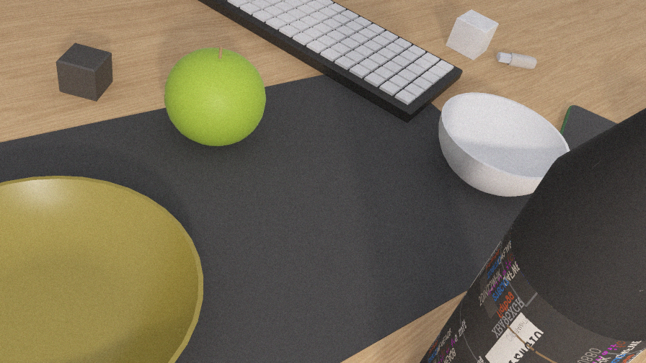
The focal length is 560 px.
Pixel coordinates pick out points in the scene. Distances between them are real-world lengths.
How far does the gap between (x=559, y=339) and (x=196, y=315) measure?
0.632 feet

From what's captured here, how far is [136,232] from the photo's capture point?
374 mm

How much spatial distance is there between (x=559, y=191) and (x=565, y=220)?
0.012 meters

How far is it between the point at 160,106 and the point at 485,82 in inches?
14.89

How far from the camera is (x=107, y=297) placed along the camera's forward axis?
0.349m

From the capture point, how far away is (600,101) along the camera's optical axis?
693mm

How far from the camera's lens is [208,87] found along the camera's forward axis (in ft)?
1.392

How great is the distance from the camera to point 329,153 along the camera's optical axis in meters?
0.505

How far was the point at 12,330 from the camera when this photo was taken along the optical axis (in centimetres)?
32.2

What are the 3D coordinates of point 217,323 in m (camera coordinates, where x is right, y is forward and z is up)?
(-0.067, 0.358, -0.091)

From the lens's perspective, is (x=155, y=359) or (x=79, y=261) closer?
(x=155, y=359)

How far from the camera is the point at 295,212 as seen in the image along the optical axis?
1.453 ft

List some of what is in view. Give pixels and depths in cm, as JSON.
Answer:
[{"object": "bowl", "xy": [497, 143], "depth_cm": 55.5}, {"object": "block", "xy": [84, 71], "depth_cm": 46.8}, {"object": "keyboard", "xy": [347, 50], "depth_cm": 61.1}, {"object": "plug", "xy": [517, 60], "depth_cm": 70.0}]

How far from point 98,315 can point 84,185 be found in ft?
0.296

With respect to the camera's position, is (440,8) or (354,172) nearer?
(354,172)

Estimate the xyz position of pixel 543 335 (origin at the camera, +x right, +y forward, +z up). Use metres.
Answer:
(0.094, 0.238, -0.066)

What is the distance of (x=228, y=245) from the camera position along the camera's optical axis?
1.329 ft

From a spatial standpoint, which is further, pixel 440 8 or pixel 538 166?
pixel 440 8
